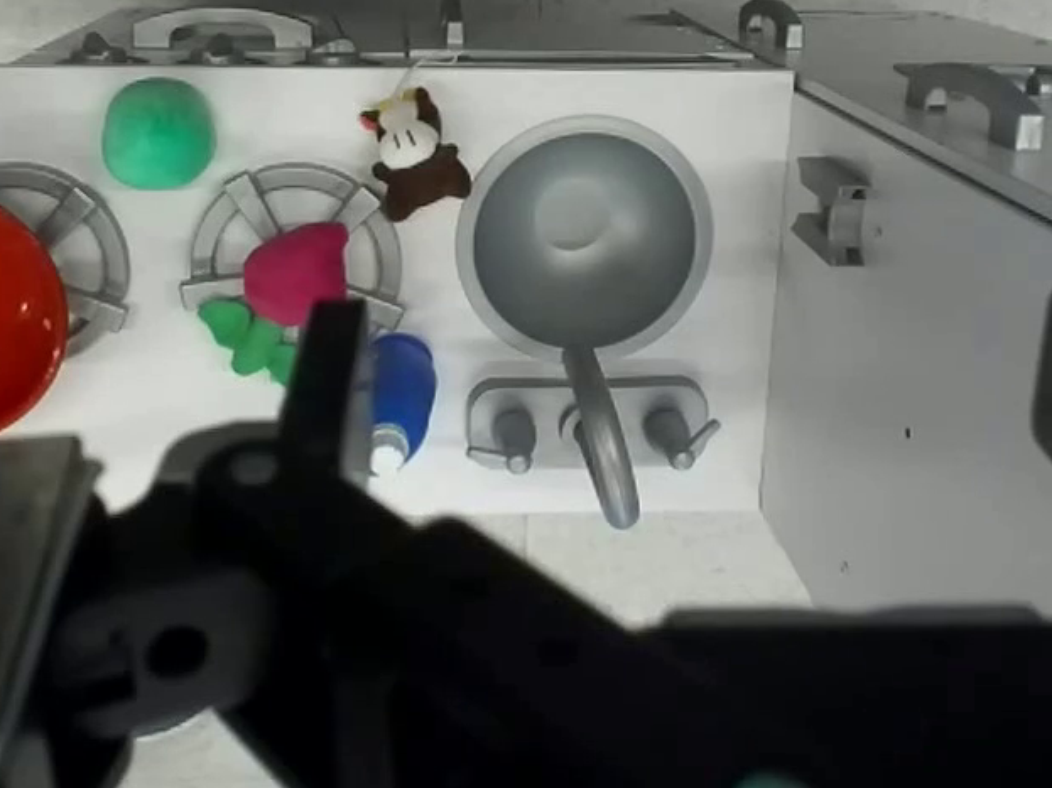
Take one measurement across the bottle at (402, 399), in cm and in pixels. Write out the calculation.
True span ~ 8.3 cm
Endpoints: (401, 467), (404, 335)
Apparent span = sqrt((404 - 401)**2 + (467 - 335)**2) = 132 px
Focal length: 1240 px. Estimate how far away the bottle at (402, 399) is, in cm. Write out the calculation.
Depth = focal length * true span / apparent span = 1240 * 8.3 / 132 = 78.0 cm
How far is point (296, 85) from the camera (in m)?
0.754
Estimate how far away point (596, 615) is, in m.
0.089
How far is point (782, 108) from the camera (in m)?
0.779
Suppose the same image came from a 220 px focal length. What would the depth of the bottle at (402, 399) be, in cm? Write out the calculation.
Depth = focal length * true span / apparent span = 220 * 8.3 / 132 = 13.8 cm
